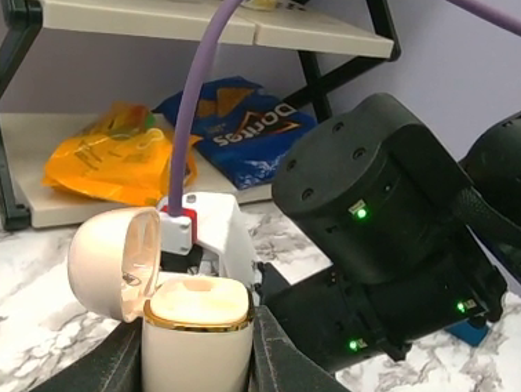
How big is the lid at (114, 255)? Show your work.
True size ~ 2.4 cm
Edges: (114, 210), (114, 318)
Size in pixels = 318 - 210 = 108 px
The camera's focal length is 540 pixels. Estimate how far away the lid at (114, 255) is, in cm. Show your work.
Depth = focal length * true size / size in pixels = 540 * 2.4 / 108 = 12.0 cm
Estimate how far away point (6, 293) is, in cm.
49.1
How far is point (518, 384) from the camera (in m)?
0.566
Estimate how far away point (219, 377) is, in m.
0.094
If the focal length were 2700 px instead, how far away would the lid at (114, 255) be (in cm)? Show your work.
Depth = focal length * true size / size in pixels = 2700 * 2.4 / 108 = 60.0 cm
